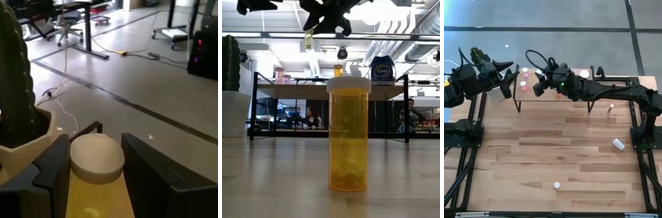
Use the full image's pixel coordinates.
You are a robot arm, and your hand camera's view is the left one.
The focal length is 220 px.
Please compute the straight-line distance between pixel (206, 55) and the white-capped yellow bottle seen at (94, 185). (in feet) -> approx 9.0 ft
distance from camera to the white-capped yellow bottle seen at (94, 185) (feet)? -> It's 0.3 ft away.
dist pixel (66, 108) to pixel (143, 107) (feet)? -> I get 2.5 ft.
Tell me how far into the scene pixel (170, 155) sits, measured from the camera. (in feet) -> 5.6 ft from the camera.
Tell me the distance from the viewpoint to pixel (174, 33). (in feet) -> It's 11.3 ft away.
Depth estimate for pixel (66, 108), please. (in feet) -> Depth: 7.0 ft.
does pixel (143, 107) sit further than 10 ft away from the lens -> No
